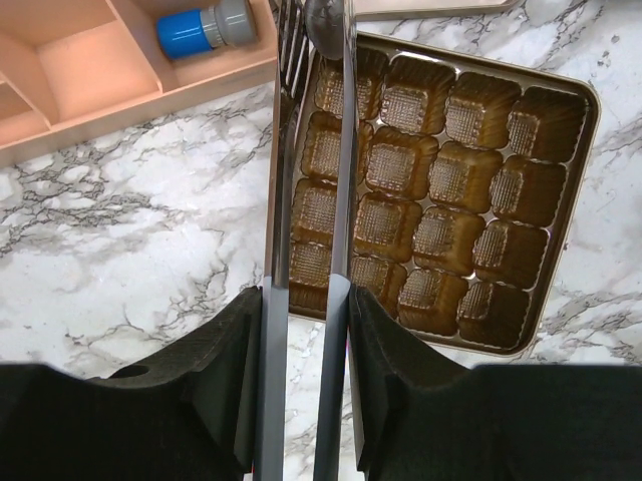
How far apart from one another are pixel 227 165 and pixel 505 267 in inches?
8.96

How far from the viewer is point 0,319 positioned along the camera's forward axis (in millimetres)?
322

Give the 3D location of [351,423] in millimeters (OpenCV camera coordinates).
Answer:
(23, 152, 334)

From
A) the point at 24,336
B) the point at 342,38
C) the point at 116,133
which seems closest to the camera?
the point at 342,38

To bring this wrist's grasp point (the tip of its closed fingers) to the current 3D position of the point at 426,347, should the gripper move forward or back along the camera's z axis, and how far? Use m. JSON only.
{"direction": "back", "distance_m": 0.063}

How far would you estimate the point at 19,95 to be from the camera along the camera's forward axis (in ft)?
0.848

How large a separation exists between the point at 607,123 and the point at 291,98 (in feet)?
0.895

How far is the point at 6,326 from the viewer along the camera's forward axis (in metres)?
0.323

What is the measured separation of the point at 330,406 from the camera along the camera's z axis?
0.122 meters

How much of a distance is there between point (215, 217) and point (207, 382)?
0.249 meters

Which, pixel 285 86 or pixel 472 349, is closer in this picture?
pixel 285 86

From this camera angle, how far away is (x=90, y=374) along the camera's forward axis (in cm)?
32.9

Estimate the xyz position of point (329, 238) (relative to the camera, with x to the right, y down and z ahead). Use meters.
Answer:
(0.004, -0.005, 0.306)

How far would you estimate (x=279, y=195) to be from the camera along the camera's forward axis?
0.465 ft

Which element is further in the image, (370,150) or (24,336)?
(24,336)

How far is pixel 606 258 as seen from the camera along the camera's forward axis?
312 mm

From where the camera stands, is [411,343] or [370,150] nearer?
[411,343]

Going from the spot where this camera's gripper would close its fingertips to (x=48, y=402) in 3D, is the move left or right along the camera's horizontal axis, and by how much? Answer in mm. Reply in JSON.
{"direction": "left", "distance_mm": 19}

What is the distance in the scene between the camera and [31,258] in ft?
1.032

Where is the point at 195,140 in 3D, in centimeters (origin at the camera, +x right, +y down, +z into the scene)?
(-9.9, -8.0, 30.1)

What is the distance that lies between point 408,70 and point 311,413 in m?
0.275

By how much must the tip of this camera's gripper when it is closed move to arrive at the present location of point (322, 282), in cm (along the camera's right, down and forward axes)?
(0.5, 1.0, 16.2)

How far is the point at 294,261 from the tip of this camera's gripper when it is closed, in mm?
161

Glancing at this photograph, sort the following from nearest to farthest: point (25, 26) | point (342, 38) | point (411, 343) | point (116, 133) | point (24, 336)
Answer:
1. point (411, 343)
2. point (342, 38)
3. point (25, 26)
4. point (116, 133)
5. point (24, 336)

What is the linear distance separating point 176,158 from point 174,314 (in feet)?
0.409

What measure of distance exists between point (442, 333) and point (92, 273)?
276mm

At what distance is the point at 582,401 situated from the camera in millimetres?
32
